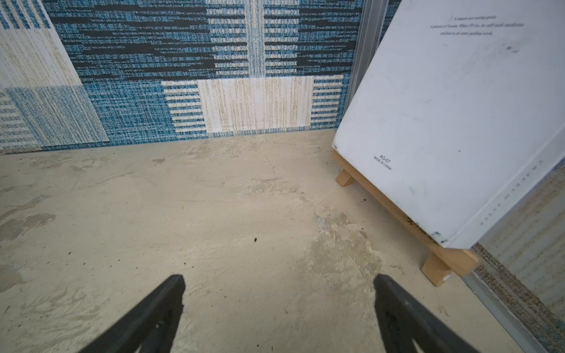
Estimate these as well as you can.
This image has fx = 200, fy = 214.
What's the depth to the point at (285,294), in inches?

It's 8 inches away.

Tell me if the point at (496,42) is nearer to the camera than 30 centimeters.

yes

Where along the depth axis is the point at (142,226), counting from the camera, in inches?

10 inches or so.

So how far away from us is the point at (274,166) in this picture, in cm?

Around 37 centimeters.

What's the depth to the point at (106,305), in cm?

Its depth is about 19 centimeters.

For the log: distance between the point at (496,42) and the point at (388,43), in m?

About 0.10 meters, straight-line.

